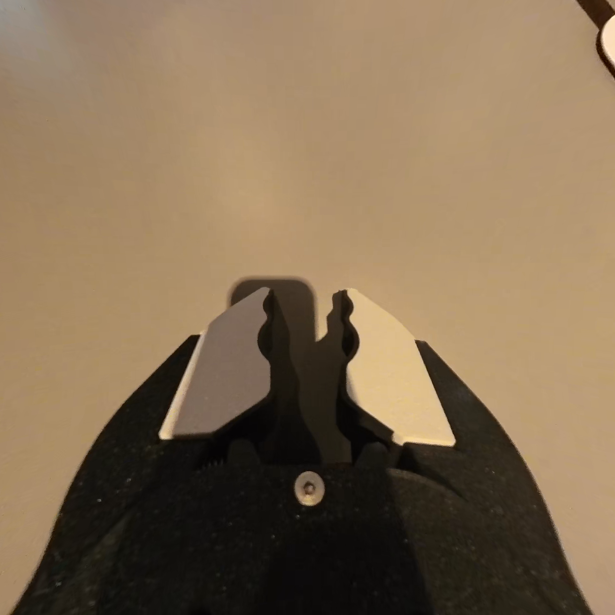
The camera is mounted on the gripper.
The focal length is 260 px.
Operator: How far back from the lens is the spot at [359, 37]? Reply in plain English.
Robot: I'd say 7.1 in.
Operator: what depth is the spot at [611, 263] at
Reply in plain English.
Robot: It's roughly 5.9 in from the lens.
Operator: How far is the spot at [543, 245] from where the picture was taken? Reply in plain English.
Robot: Depth: 6.0 in.
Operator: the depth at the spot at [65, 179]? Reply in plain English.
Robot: Somewhere near 6.3 in.
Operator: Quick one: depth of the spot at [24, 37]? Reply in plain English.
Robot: 7.1 in from the camera.
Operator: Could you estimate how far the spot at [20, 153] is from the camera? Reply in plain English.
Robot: Maybe 6.5 in.
